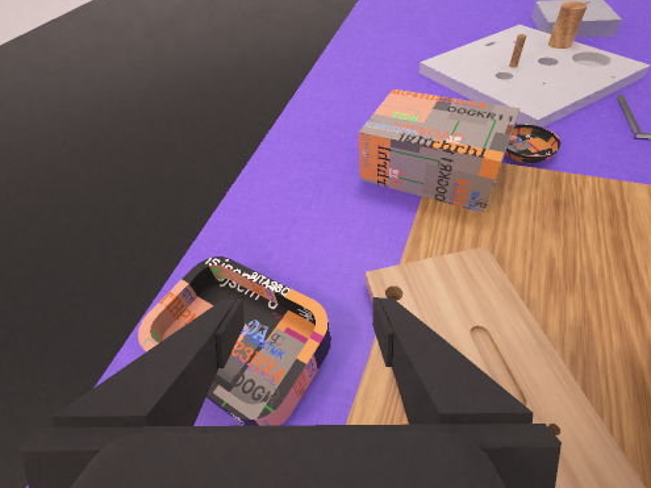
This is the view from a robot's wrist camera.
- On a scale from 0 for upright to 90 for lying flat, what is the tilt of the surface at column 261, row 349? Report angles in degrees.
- around 90°
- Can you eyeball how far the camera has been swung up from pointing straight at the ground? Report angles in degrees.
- around 40°
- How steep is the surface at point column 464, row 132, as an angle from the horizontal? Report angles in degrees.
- around 0°
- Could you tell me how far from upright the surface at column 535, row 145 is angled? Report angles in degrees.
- around 89°
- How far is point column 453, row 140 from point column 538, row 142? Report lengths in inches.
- around 6 in
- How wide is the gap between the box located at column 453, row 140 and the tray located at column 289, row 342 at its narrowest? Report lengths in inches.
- around 6 in
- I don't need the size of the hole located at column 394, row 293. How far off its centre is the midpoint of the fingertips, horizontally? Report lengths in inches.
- around 3 in
